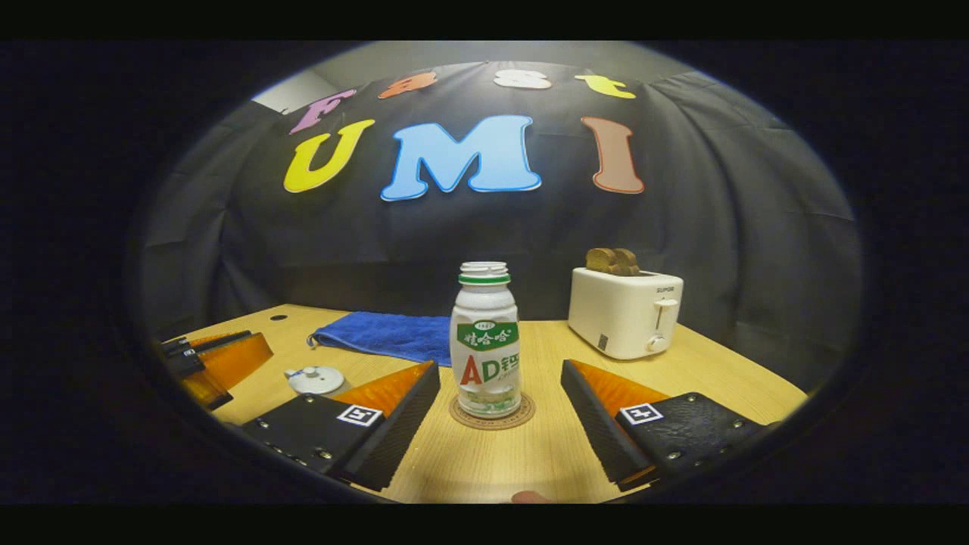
Operator: what is distance between the blue towel at [386, 333] and the wooden table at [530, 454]
I need it in millimetres. No need to be exact. Answer in JSON.
Robot: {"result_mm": 330}
Operator: what is distance between the white toaster at [624, 310] and the white bottle at [484, 348]
I need it in millimetres. No need to be exact. Answer in JSON.
Robot: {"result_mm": 223}
Operator: Teleop here, how wide is the white bottle so I can set the jaws? I need it in millimetres. No need to be exact. Answer in JSON.
Robot: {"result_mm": 57}
Operator: What's the distance from my viewpoint to the wooden table? I need it in millimetres. No need to be exact. Answer in JSON.
Robot: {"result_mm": 146}
Operator: What depth does the camera see the round coaster at? I need it in millimetres. No need to be exact. Answer in JSON.
Robot: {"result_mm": 195}
Operator: Which object lies further away from the lens, the white toaster or the white bottle? Answer in JSON.
Robot: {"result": "white toaster"}
